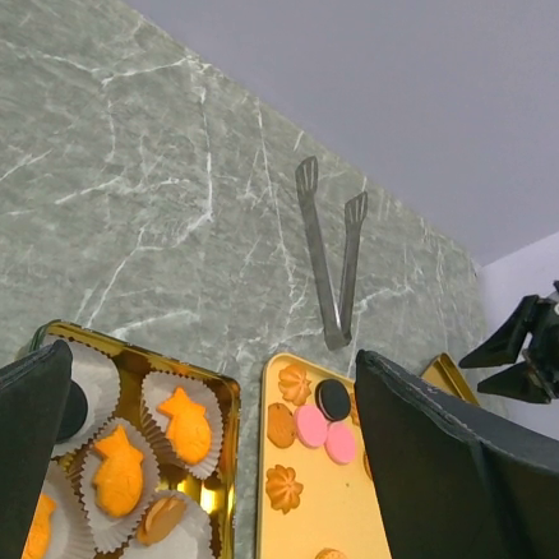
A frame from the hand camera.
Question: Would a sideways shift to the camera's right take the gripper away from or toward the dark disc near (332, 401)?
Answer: Toward

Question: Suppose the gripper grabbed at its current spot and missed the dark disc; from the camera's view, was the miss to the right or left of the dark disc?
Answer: Left

